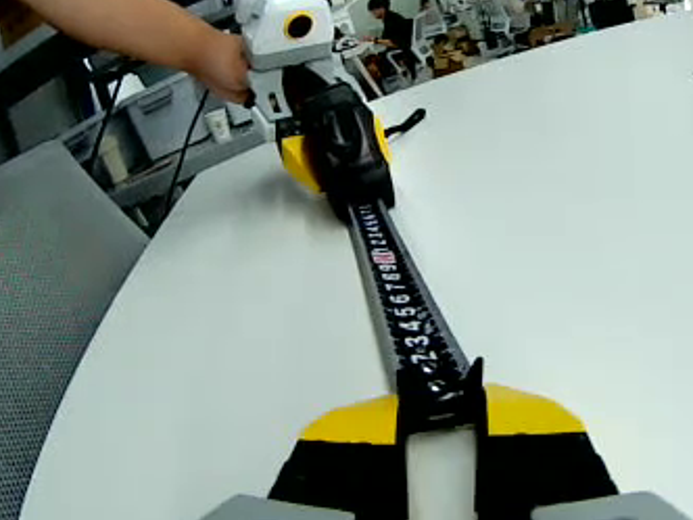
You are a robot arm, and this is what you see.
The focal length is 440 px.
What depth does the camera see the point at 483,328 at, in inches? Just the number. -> 6.3
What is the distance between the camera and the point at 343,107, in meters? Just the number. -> 0.274
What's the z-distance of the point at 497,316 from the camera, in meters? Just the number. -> 0.164
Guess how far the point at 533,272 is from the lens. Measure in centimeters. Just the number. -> 17.6
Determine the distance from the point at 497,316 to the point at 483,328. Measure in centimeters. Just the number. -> 0.9
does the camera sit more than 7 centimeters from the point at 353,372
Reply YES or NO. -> YES.
